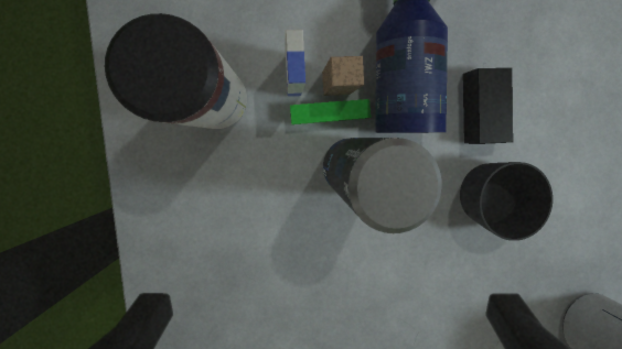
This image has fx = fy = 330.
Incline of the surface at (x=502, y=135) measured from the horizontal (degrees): 1
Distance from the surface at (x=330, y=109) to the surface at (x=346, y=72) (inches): 1.9
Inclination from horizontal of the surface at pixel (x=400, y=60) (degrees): 36
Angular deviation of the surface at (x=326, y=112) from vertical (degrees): 90
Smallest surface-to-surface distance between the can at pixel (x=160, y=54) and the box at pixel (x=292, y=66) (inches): 1.4
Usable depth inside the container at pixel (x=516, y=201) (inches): 1.5
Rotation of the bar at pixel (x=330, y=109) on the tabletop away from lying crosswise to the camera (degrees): 5
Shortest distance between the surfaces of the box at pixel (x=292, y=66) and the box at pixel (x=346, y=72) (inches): 0.8
